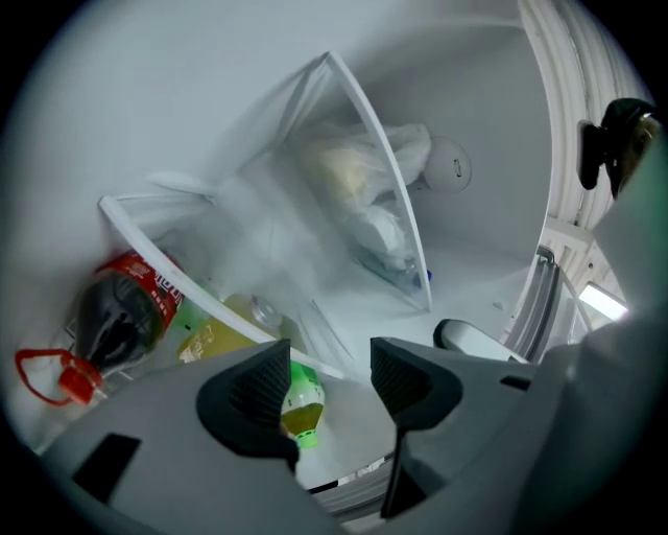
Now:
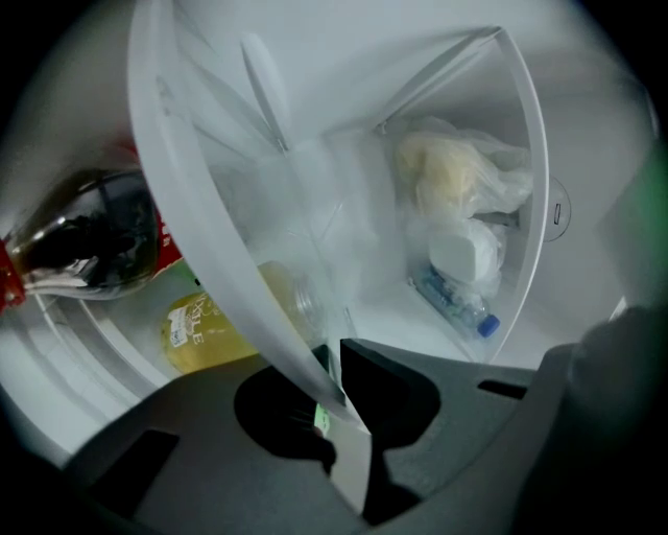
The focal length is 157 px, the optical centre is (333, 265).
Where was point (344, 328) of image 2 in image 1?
[315, 318]
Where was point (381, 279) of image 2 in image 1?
[332, 267]
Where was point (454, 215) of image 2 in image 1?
[357, 207]
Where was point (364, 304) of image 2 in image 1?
[326, 292]
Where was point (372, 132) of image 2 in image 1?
[279, 150]
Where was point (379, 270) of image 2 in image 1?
[327, 260]
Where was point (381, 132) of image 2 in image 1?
[285, 150]
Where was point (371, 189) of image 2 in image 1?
[293, 200]
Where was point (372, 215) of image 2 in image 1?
[302, 221]
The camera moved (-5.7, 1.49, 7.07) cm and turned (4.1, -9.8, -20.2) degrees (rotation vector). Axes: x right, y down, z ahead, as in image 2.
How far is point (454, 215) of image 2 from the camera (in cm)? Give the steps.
Match in image 1: (357, 207)
Lens distortion: too large to triangulate
Estimated depth ≈ 18.5 cm
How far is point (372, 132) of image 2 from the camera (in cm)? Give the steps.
Match in image 1: (279, 150)
Lens distortion: too large to triangulate
Estimated depth ≈ 25.5 cm
